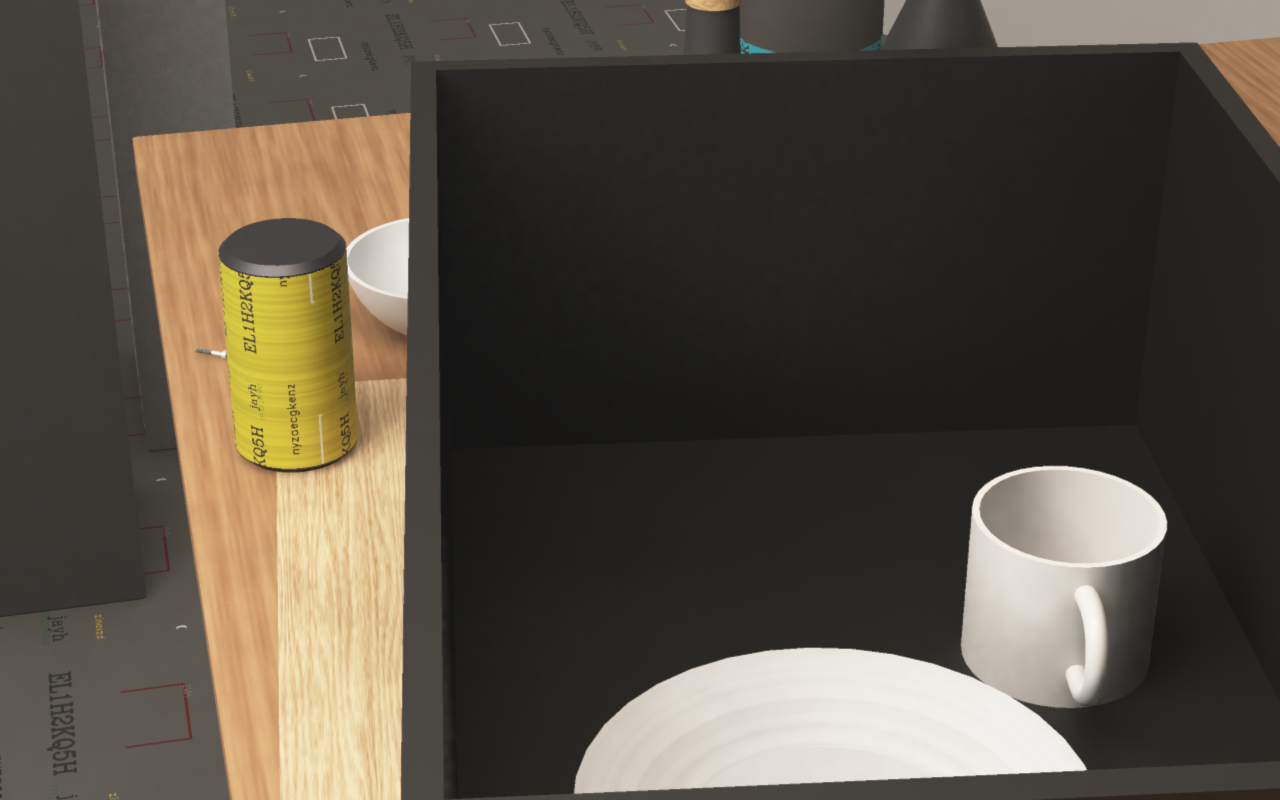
distance between the mug seen at column 1062, row 607 and pixel column 343, row 432: 0.4 meters
distance between pixel column 752, row 261 and pixel column 908, row 665: 0.3 meters
distance between the can seen at column 289, row 344 and pixel column 746, row 1: 0.4 meters
distance between pixel column 622, row 114 and pixel column 403, row 205: 0.4 meters
shallower of pixel column 752, row 261 and the mug seen at column 1062, row 607: the mug seen at column 1062, row 607
nearer to lens (pixel column 403, row 205 / pixel column 908, row 665): pixel column 908, row 665
